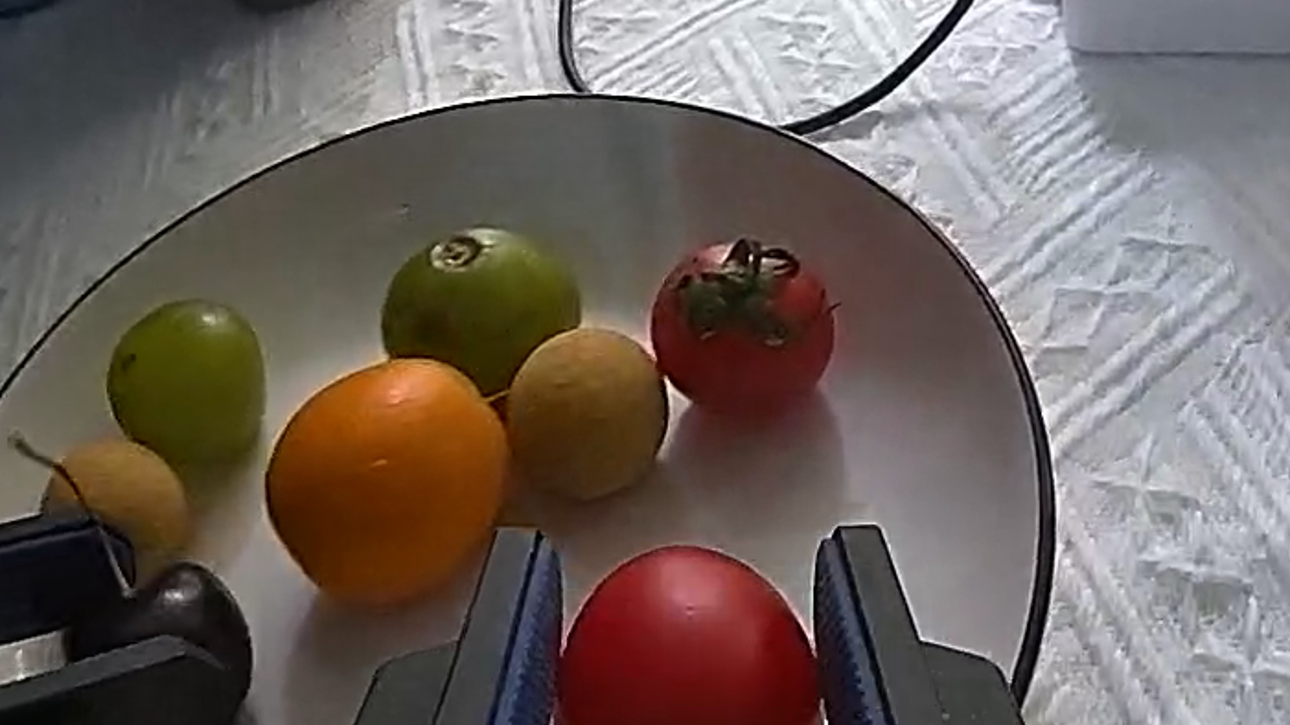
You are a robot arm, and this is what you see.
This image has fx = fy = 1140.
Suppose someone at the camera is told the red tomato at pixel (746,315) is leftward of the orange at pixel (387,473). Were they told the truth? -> no
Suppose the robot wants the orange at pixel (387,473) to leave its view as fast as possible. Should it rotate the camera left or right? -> right
